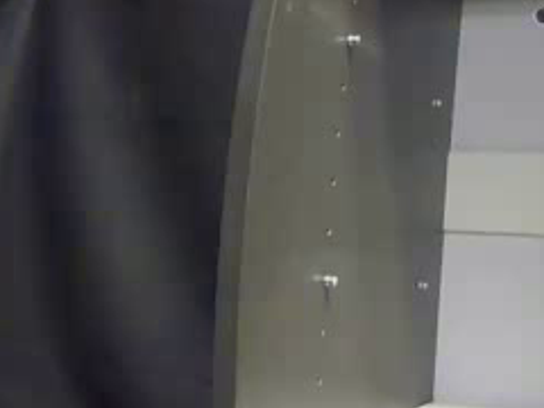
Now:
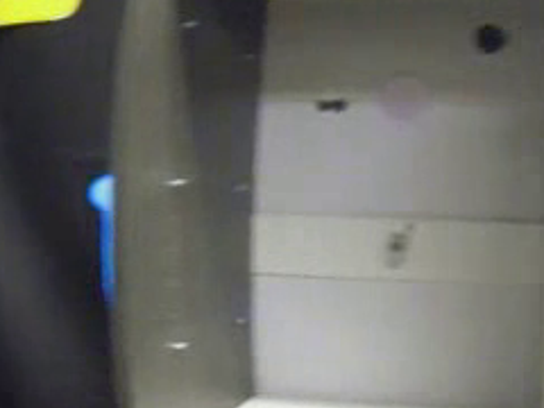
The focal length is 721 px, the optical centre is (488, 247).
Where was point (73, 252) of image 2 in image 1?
[200, 225]
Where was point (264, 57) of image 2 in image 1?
out of view
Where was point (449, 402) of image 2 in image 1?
out of view
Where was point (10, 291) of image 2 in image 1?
[126, 272]
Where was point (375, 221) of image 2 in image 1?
out of view
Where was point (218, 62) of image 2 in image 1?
out of view
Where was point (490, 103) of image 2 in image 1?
out of view
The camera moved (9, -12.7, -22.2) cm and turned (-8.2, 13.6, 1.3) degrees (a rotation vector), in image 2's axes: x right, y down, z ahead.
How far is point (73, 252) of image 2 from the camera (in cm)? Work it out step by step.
In image 1: (200, 225)
Lens distortion: too large to triangulate
Estimated depth ≈ 87.9 cm
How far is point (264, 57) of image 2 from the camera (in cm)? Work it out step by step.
In image 1: out of view, so can't triangulate
Estimated depth ≈ 75.5 cm
